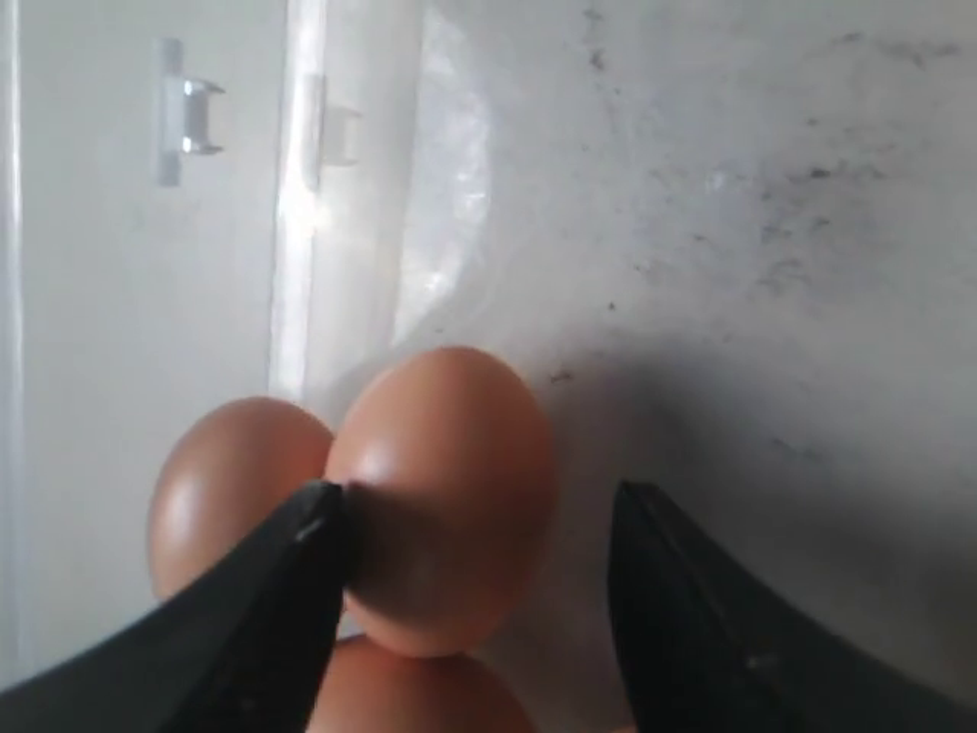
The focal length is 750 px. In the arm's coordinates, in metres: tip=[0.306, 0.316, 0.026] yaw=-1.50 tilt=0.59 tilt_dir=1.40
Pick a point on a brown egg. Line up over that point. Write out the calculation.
Brown egg: at (255, 449)
Where the gripper would land: (483, 534)
Gap right in the image ≈ -0.047 m
Gap up in the image ≈ 0.005 m
Image right, in the arm's axes = (cos(yaw), sin(yaw)) = (cos(-1.50), sin(-1.50)) = (0.071, -0.997)
Image up, in the arm's axes = (-sin(yaw), cos(yaw)) = (0.997, 0.071)
Move = gap right · image right + gap up · image up = -0.047 · (0.071, -0.997) + 0.005 · (0.997, 0.071) = (0.002, 0.047) m
New position = tip + move = (0.306, 0.316) + (0.002, 0.047) = (0.308, 0.363) m
Length of the move = √(0.002² + 0.047²) = 0.047 m
Lined up before the move (within 0.02 m)? 0.047 ≥ 0.02, so no
